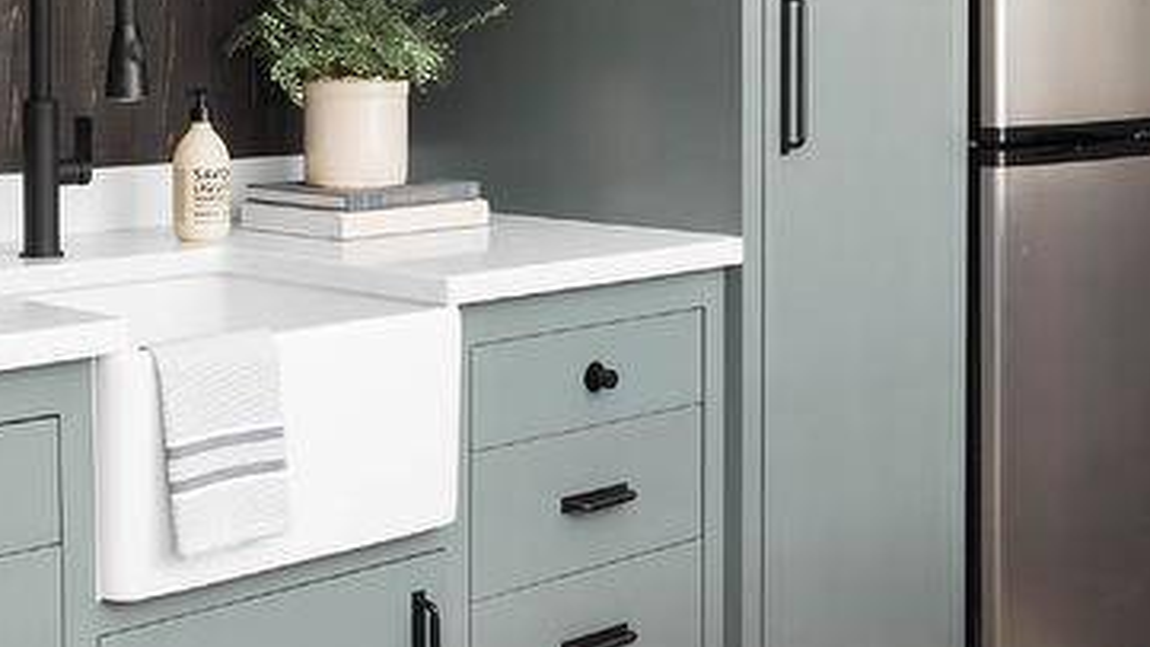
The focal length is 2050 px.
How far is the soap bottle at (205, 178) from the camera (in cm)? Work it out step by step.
Edges: (202, 92), (201, 247)
Real span ~ 20.7 cm
Span in pixels = sqrt((202 - 201)**2 + (247 - 92)**2) = 155 px
Distance from the camera = focal length * real span / span in pixels = 2050 * 20.7 / 155 = 273.8 cm
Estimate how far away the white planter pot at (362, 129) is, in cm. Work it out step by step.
Edges: (356, 78), (356, 192)
Real span ~ 15.8 cm
Span in pixels = 192 - 78 = 114 px
Distance from the camera = focal length * real span / span in pixels = 2050 * 15.8 / 114 = 284.1 cm
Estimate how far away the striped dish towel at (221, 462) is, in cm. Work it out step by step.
Edges: (211, 338), (231, 553)
Real span ~ 22.0 cm
Span in pixels = sqrt((231 - 211)**2 + (553 - 338)**2) = 216 px
Distance from the camera = focal length * real span / span in pixels = 2050 * 22.0 / 216 = 208.8 cm
